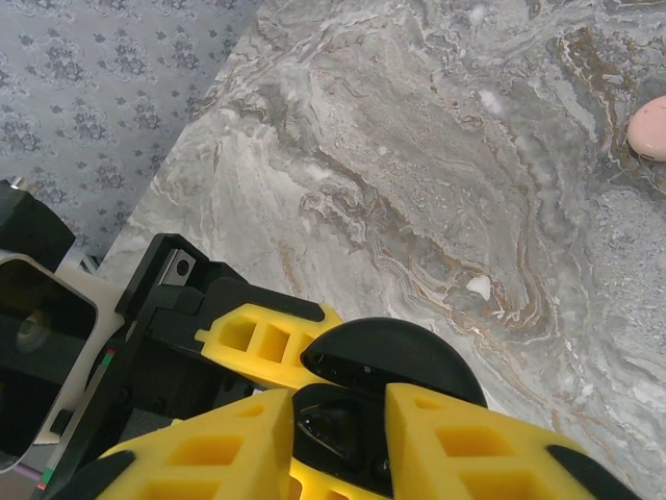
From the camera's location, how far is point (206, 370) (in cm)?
14.7

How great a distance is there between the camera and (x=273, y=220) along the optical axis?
486mm

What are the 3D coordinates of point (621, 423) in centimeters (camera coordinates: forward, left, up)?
(26.9, -19.2, -11.6)

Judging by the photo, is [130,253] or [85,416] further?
[130,253]

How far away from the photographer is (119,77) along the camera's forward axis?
1.973 feet

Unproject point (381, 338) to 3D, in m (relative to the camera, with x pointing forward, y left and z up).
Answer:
(0.098, -0.011, -0.021)

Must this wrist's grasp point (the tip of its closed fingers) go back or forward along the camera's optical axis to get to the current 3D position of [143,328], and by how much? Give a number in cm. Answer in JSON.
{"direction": "forward", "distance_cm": 3.7}

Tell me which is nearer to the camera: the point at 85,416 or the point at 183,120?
the point at 85,416

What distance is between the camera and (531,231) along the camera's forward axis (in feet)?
1.094

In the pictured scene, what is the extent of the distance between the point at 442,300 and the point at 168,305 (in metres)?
0.270

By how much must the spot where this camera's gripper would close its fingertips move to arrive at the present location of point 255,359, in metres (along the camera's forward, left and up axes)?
(0.027, 0.024, 0.003)

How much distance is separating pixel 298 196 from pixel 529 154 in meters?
0.247

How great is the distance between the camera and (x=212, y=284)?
0.431 feet

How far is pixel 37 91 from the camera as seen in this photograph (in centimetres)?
54.3

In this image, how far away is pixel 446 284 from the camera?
0.357 m

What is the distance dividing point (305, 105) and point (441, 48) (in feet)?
0.579

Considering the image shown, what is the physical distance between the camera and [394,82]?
0.452 metres

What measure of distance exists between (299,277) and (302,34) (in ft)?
1.145

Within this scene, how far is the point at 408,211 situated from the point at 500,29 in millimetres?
206

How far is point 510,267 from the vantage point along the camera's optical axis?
33.4 centimetres

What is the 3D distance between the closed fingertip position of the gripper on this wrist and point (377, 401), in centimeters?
1.3

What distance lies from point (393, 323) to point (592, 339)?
260mm

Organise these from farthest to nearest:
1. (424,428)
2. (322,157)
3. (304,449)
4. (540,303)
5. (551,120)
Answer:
1. (322,157)
2. (551,120)
3. (540,303)
4. (304,449)
5. (424,428)

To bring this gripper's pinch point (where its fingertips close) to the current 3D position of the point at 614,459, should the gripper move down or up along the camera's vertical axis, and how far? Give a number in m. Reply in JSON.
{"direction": "down", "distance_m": 0.103}

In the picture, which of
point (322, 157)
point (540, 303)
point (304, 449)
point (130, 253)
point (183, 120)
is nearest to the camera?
point (304, 449)

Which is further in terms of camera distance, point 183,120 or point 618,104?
point 183,120

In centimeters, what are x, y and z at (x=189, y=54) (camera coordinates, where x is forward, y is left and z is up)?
(65.6, 23.5, 31.8)
